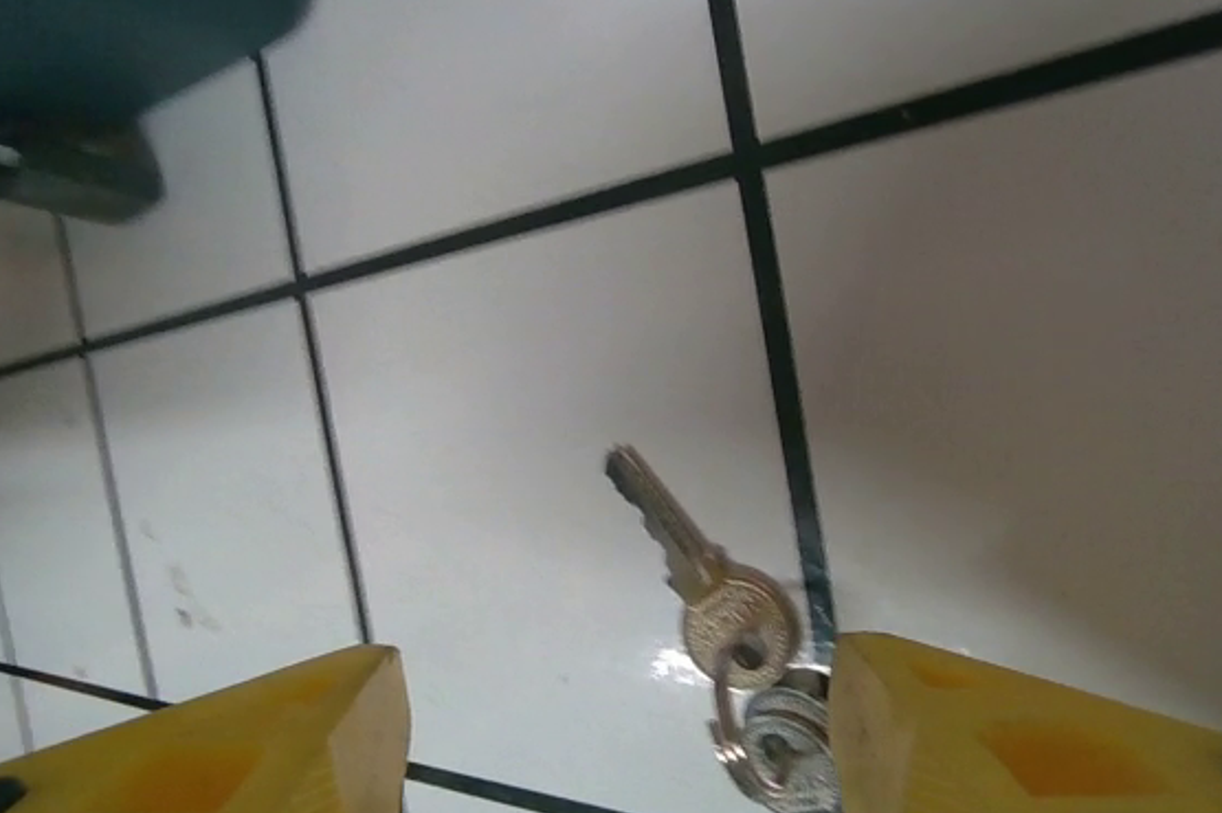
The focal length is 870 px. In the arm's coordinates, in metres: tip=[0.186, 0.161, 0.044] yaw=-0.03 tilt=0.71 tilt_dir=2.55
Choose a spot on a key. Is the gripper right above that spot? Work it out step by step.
Key: pixel (739, 611)
Spot straight below the gripper: (765, 586)
Gap right in the image ≈ -0.004 m
Gap up in the image ≈ -0.004 m
Image right, in the arm's axes = (cos(yaw), sin(yaw)) = (cos(-0.03), sin(-0.03)) = (1.000, -0.030)
Image up, in the arm's axes = (-sin(yaw), cos(yaw)) = (0.030, 1.000)
Move = gap right · image right + gap up · image up = -0.004 · (1.000, -0.030) + (-0.004) · (0.030, 1.000) = (-0.004, -0.004) m
Goal = tip + move = (0.186, 0.161) + (-0.004, -0.004) = (0.182, 0.157) m
Length of the move = √((-0.004)² + (-0.004)²) = 0.006 m
Lined up (within 0.02 m)? 0.006 < 0.02, so yes
